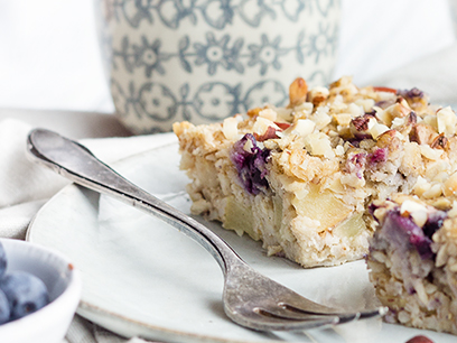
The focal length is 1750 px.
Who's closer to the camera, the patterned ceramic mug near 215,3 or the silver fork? The silver fork
